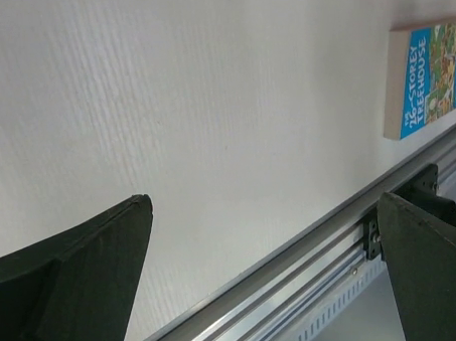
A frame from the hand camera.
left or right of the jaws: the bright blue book Hmm, right.
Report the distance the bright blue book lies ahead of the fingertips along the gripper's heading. I'd say 32.3 centimeters.
